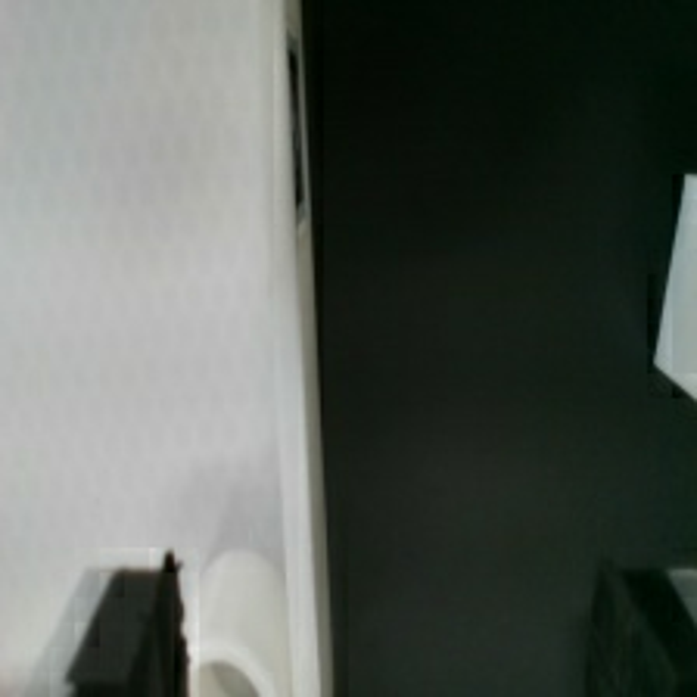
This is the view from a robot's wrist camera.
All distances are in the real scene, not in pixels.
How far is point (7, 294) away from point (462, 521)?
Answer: 134mm
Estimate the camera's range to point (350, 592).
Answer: 150mm
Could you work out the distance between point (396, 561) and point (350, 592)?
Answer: 15mm
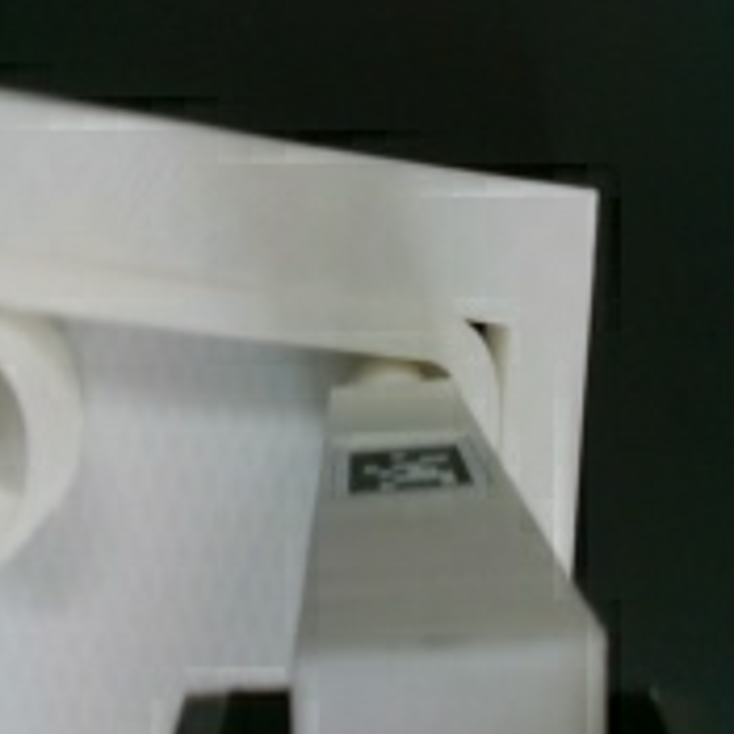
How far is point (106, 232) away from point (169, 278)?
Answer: 16mm
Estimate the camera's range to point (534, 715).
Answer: 67mm
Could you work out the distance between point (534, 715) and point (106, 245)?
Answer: 127mm
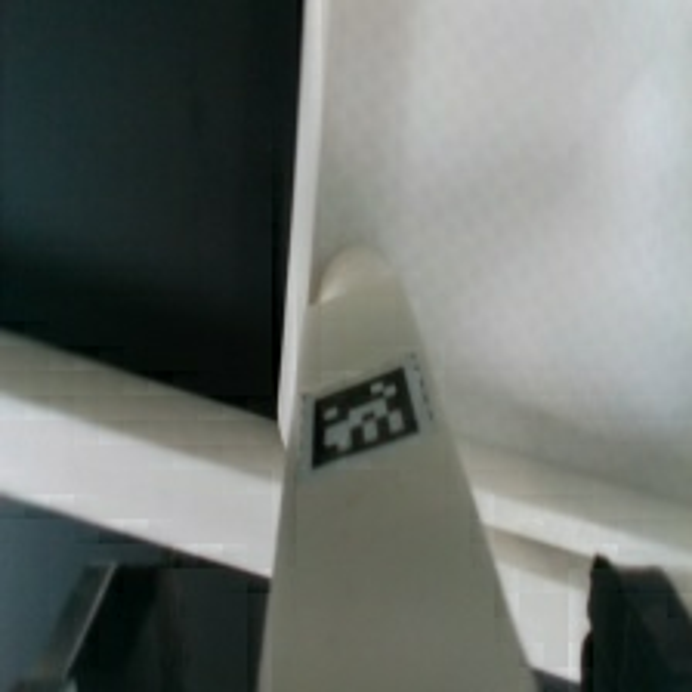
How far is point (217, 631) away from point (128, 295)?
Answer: 85mm
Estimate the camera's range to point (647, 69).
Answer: 171mm
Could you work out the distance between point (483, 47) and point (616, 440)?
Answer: 101mm
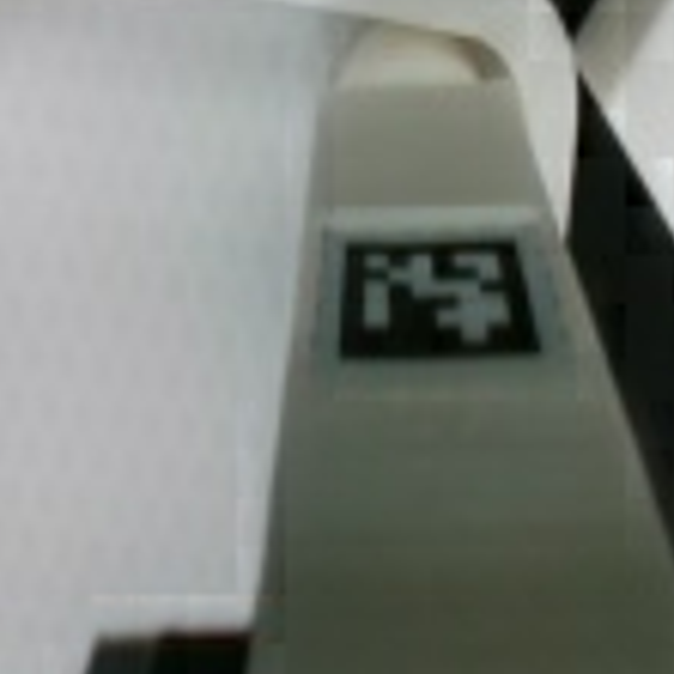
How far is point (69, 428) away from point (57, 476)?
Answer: 7mm
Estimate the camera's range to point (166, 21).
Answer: 180mm
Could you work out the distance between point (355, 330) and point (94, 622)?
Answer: 130mm
